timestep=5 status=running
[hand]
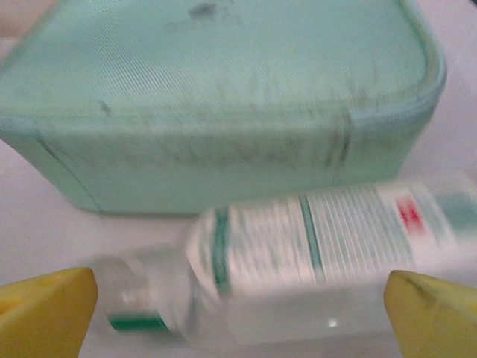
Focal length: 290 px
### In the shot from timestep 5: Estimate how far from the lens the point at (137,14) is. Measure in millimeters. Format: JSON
{"estimate_mm": 207}

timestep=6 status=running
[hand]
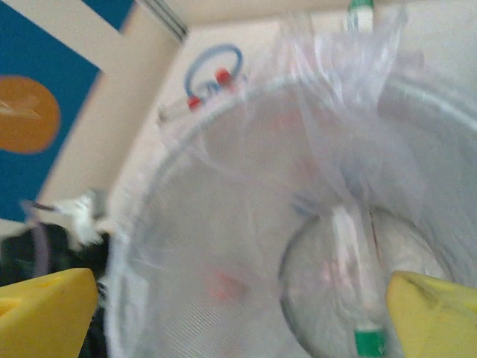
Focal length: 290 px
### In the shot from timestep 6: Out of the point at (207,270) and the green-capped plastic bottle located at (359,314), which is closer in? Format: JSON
{"estimate": "point at (207,270)"}

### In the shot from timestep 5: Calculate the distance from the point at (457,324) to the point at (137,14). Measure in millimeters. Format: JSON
{"estimate_mm": 239}

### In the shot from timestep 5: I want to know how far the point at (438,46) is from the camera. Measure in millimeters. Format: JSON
{"estimate_mm": 146}

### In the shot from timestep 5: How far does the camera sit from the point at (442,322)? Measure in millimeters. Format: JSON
{"estimate_mm": 70}

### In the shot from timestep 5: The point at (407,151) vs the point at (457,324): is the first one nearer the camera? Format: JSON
{"estimate": false}

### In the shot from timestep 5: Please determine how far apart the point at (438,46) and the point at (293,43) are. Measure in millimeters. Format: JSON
{"estimate_mm": 72}

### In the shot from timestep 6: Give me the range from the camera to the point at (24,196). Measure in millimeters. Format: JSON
{"estimate_mm": 666}

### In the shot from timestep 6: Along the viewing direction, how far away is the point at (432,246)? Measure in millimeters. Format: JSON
{"estimate_mm": 348}

